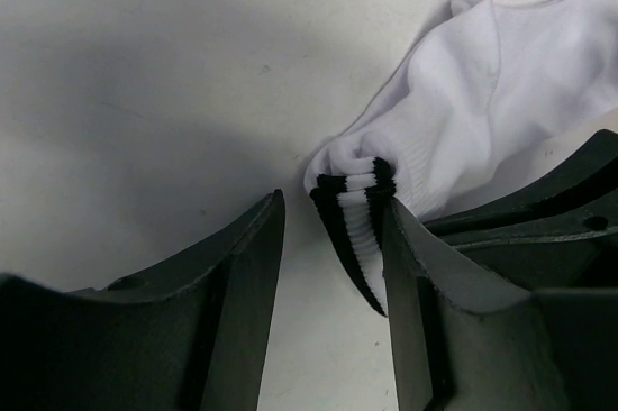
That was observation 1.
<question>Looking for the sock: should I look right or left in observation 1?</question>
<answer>Right</answer>
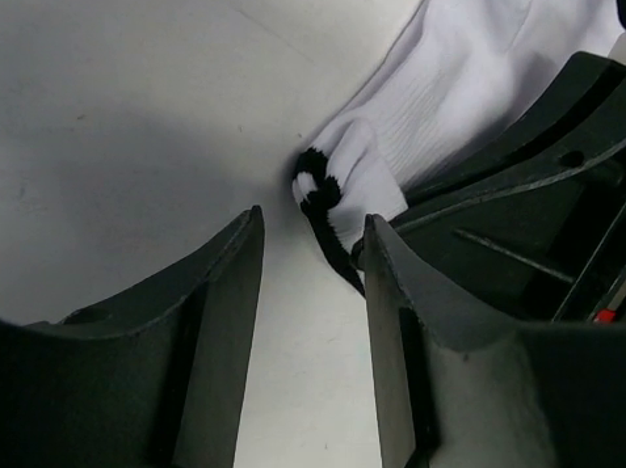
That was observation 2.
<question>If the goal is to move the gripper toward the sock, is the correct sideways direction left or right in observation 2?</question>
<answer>Right</answer>
